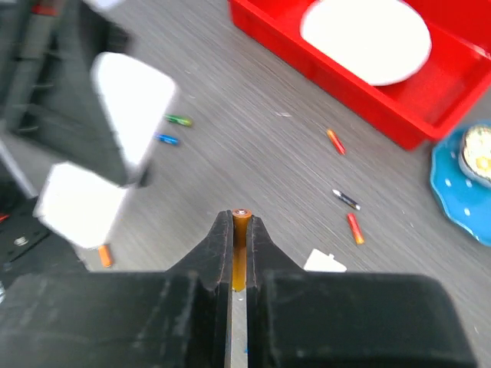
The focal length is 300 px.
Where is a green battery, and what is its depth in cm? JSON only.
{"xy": [176, 119], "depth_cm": 48.4}
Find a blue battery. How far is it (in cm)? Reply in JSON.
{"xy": [164, 138], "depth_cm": 47.2}
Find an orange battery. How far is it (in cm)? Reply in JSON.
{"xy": [351, 218], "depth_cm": 41.6}
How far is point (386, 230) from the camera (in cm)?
41.8
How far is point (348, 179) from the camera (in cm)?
44.7
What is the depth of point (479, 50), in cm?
52.1
